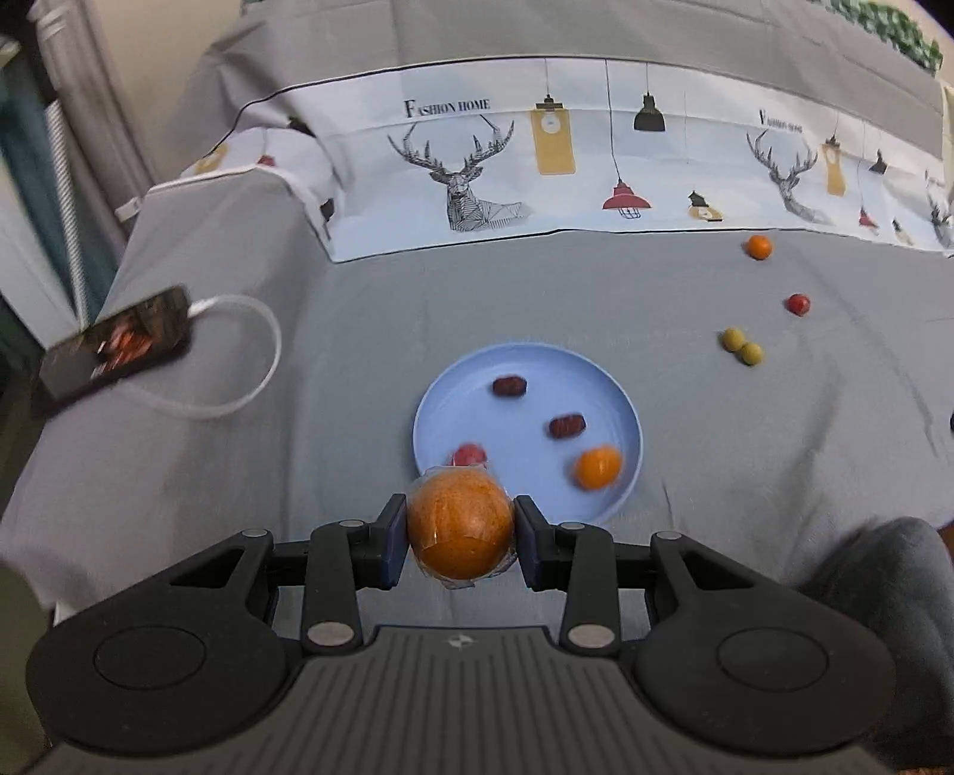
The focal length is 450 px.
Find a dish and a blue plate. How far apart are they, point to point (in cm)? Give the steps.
Dish: pixel (516, 429), depth ≈ 40.0 cm
Blue plate: pixel (631, 417), depth ≈ 37.7 cm
Difference in the image plane ≈ 10.3 cm
Depth difference = 40.0 - 37.7 = 2.3 cm
Total distance = √(difference in the image plane² + depth difference²) = √(10.3² + 2.3²) = 10.6 cm
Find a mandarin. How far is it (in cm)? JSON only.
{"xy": [757, 247], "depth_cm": 51.8}
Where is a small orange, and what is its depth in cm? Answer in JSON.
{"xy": [598, 467], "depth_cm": 34.8}
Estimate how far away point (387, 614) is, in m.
0.314
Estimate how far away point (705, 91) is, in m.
0.522
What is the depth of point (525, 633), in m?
0.061
